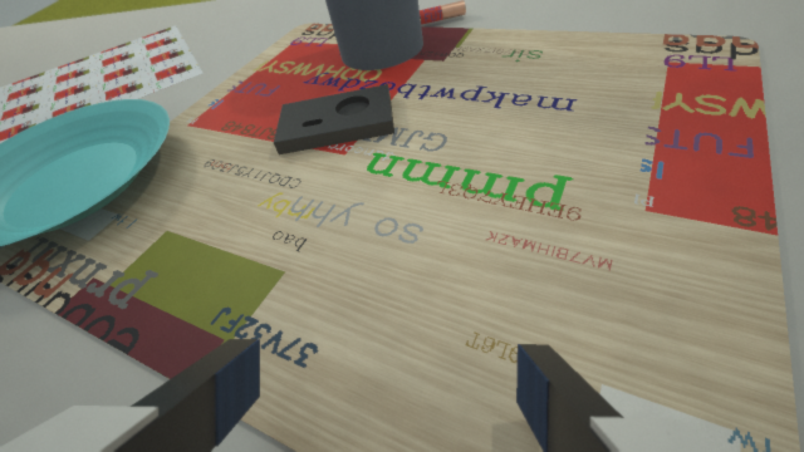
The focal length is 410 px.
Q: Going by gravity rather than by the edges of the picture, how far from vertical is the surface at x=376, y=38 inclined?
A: around 0°
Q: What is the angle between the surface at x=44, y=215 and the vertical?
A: around 90°
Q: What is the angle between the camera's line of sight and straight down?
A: around 44°
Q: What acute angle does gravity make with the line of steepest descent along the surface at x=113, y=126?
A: around 61°
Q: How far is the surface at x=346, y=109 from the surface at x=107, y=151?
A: around 22.1 cm
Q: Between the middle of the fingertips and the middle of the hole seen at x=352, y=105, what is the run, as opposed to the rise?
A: around 23.7 cm
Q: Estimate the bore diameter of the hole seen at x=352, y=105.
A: around 2.9 cm
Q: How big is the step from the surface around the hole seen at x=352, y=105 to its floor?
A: around 0.6 cm
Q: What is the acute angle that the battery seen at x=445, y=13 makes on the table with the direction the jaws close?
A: around 9°
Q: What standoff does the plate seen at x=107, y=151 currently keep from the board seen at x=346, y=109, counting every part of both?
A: around 8.7 cm
